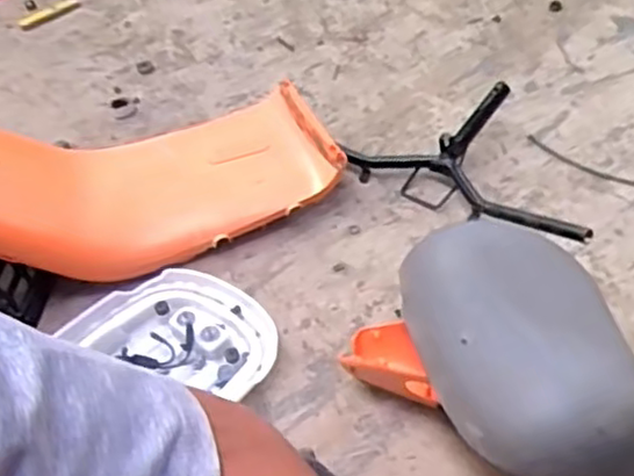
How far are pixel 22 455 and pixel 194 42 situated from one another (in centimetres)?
134.0

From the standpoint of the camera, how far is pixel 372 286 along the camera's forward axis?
3.622 ft

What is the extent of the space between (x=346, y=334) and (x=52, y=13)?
0.982m

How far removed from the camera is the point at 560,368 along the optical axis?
0.821 m

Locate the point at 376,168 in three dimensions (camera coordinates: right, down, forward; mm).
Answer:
(98, -113, 1264)

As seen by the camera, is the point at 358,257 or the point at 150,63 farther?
the point at 150,63

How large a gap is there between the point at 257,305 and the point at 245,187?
20.8cm

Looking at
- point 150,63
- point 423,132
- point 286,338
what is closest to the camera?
point 286,338

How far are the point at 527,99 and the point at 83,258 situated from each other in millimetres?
811

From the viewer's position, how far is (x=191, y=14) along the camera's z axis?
62.82 inches

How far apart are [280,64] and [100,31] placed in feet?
1.270

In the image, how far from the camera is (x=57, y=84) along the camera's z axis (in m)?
1.451

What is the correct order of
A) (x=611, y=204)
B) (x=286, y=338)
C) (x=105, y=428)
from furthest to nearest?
(x=611, y=204)
(x=286, y=338)
(x=105, y=428)

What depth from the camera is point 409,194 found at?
1.242 m

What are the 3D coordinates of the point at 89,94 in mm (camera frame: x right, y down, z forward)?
(-417, -262, 1432)

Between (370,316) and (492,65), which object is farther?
(492,65)

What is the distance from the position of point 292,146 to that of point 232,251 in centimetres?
19.5

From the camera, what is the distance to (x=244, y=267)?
3.728 ft

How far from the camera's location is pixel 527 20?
5.145 ft

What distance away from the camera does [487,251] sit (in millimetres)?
916

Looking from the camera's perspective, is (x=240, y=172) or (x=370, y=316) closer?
(x=370, y=316)

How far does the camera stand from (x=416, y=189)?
4.067 ft

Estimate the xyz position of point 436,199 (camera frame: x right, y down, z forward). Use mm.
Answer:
(190, -61, 1223)
